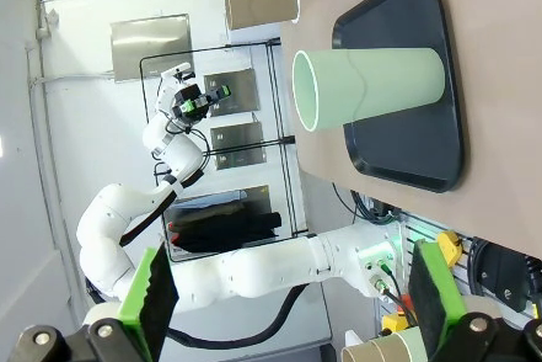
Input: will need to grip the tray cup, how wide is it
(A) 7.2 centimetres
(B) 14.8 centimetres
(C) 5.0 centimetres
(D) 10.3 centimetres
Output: (A)
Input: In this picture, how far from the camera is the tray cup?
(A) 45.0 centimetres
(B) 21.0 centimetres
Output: (A)
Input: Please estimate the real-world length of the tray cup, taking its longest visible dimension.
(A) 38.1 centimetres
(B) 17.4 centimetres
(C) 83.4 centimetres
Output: (B)
